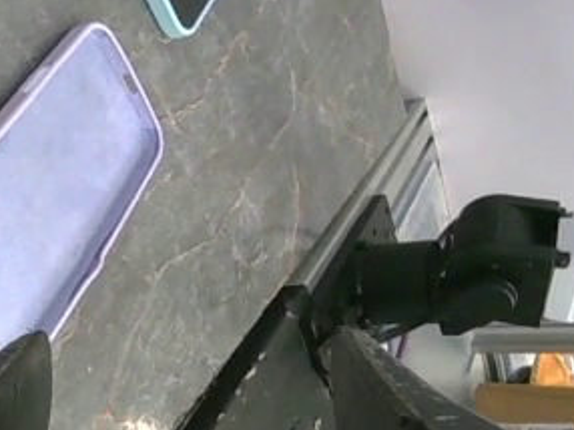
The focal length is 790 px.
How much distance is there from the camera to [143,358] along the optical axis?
37.3cm

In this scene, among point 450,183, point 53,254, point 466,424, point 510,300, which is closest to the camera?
point 466,424

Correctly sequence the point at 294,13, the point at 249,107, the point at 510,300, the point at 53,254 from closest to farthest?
1. the point at 53,254
2. the point at 249,107
3. the point at 510,300
4. the point at 294,13

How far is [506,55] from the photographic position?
0.815 m

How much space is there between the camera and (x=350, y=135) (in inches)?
25.88

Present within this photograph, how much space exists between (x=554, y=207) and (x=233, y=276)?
238mm

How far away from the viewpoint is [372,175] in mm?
695

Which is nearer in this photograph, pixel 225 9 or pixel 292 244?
pixel 225 9

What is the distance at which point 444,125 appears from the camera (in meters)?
0.876

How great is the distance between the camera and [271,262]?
1.669 feet

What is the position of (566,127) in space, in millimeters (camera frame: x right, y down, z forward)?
(281, -88, 835)

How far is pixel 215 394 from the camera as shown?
0.435 metres

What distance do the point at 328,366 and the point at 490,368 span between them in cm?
52.9

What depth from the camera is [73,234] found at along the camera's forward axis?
13.22 inches

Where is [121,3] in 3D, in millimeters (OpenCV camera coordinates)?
(-82, -104, 384)

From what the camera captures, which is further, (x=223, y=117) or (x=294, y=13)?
(x=294, y=13)

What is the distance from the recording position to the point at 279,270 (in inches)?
20.37

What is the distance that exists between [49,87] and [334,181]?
1.049ft

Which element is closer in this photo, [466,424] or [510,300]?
[466,424]

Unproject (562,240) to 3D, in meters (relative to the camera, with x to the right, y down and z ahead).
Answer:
(0.180, 0.017, 0.540)

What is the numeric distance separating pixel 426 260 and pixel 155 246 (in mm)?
252

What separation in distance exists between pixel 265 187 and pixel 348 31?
222 mm

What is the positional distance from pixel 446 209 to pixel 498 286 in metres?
0.381
